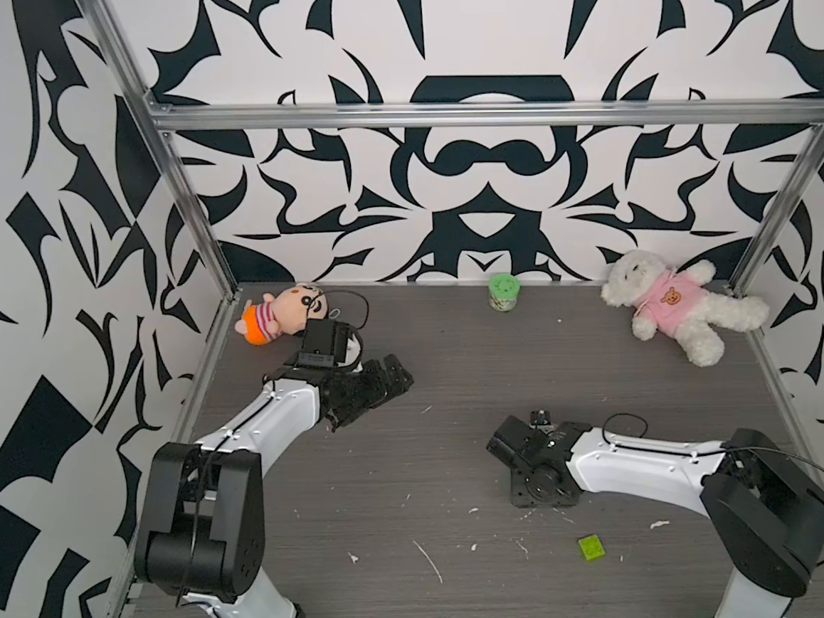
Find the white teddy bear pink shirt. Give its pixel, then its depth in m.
(674, 304), 1.089 m
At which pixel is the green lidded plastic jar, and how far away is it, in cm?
(504, 287), 115.5 cm
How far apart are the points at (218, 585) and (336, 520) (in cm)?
44.6
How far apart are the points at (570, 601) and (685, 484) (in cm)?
39.8
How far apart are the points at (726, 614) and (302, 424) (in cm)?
53.6
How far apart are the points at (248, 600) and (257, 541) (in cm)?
9.9
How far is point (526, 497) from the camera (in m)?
0.816
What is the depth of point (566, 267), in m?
1.235
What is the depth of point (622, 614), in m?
0.806
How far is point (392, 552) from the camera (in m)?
0.856
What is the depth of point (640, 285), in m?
1.118
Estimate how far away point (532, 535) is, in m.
0.878
